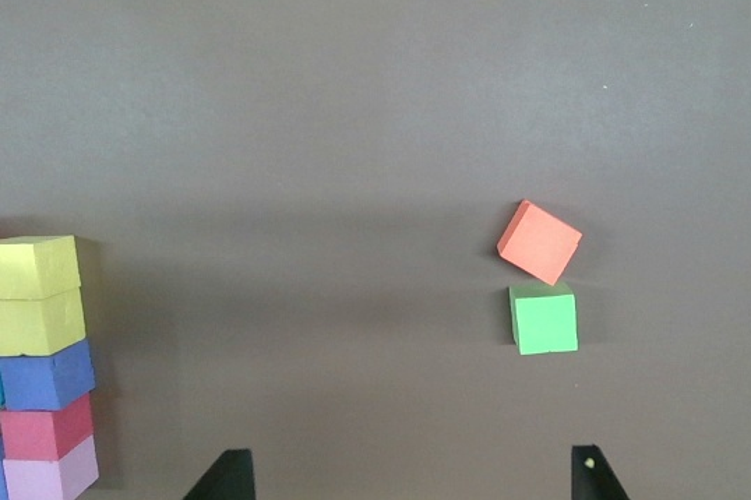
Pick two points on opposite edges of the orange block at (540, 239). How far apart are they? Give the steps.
Actual size: about 5.8 cm
Opposite edges: (524, 268), (554, 216)
Size in the image = sqrt((554 - 524)^2 + (268 - 216)^2) = 60 px
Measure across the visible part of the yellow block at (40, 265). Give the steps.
Actual size: about 6.2 cm
Opposite edges: (40, 238), (40, 298)
Size in the image = 298 - 238 = 60 px
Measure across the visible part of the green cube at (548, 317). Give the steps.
Actual size: about 6.2 cm
Opposite edges: (512, 320), (575, 315)
Size in the image = sqrt((575 - 512)^2 + (320 - 315)^2) = 63 px
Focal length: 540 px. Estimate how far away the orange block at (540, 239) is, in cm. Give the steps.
Distance from the camera = focal length * actual size / size in the image = 540 * 5.8 / 60 = 52.2 cm
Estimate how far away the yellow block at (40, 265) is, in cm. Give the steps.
Distance from the camera = focal length * actual size / size in the image = 540 * 6.2 / 60 = 55.8 cm
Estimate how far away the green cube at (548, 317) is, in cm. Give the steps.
Distance from the camera = focal length * actual size / size in the image = 540 * 6.2 / 63 = 53.1 cm
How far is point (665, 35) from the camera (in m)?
0.537
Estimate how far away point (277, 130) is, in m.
0.573
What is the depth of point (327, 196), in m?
0.584
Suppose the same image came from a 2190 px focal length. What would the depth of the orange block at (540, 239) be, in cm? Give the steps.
Distance from the camera = focal length * actual size / size in the image = 2190 * 5.8 / 60 = 211.7 cm
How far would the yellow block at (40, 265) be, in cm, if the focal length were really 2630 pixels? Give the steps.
Distance from the camera = focal length * actual size / size in the image = 2630 * 6.2 / 60 = 271.8 cm
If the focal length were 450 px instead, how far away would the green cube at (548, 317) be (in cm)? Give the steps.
Distance from the camera = focal length * actual size / size in the image = 450 * 6.2 / 63 = 44.3 cm
